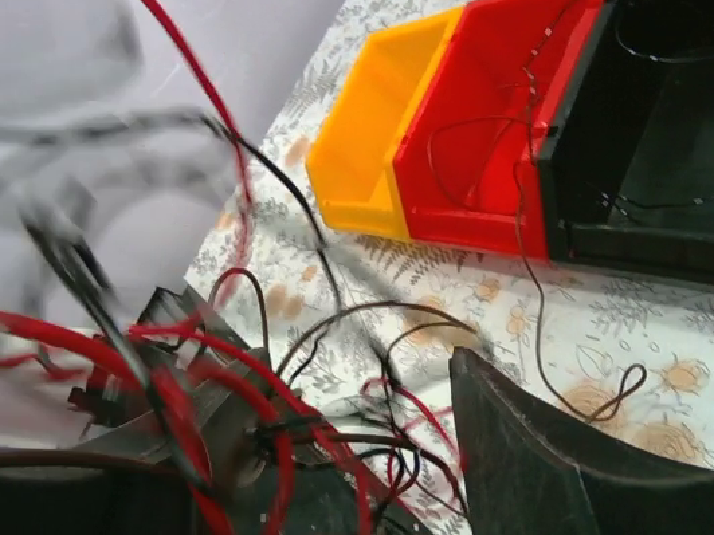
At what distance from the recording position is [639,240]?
0.870ft

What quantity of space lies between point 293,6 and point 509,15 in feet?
1.718

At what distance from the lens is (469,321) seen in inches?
14.64

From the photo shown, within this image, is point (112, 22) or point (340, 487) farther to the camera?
point (112, 22)

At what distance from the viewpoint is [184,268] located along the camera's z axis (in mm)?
822

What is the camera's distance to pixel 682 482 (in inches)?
1.56

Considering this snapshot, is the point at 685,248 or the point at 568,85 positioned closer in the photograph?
the point at 685,248

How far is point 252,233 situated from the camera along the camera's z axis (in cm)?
67.1

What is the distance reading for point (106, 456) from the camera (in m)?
0.072

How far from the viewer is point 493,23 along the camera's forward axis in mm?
393

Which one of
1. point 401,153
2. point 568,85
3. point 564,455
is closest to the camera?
point 564,455

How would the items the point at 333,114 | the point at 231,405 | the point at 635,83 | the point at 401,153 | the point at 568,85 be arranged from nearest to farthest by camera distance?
the point at 231,405 → the point at 568,85 → the point at 635,83 → the point at 401,153 → the point at 333,114

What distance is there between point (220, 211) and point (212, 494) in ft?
2.548

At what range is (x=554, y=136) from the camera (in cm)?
28.5

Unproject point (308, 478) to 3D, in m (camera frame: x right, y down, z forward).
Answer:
(-0.040, 0.172, 0.422)

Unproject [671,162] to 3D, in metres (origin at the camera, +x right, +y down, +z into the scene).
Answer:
(0.187, -0.062, 0.311)

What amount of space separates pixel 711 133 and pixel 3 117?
28.74 inches

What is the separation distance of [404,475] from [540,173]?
0.214 m

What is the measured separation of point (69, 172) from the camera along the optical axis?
702 mm

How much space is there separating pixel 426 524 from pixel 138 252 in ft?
2.000

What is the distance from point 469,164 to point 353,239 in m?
0.144

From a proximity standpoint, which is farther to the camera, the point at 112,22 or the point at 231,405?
the point at 112,22

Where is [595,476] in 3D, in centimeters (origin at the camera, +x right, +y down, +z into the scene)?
(2.7, 2.4, 5.9)
